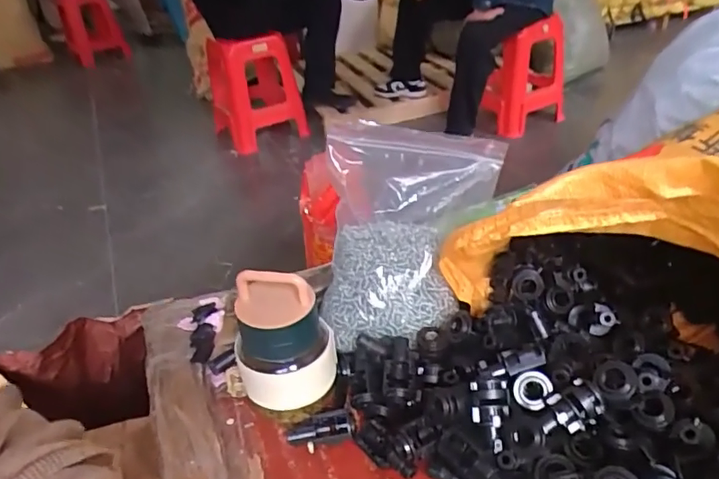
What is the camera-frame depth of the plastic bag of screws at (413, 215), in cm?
46.4
